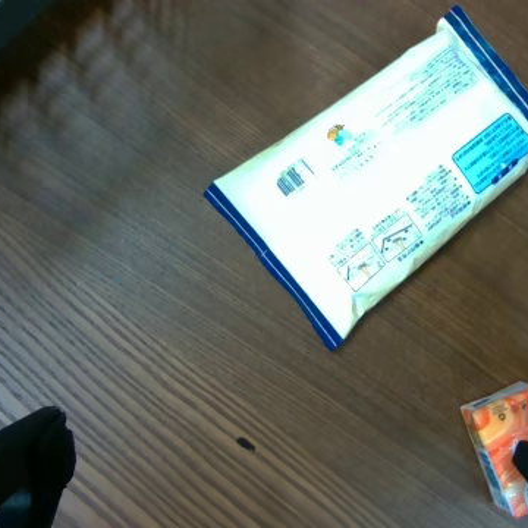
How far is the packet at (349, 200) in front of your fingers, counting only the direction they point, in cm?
Still 24.2 centimetres.

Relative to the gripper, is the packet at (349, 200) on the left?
No.

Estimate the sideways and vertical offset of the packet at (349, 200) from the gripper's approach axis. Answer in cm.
Shift 2.8 centimetres right and 3.1 centimetres down.

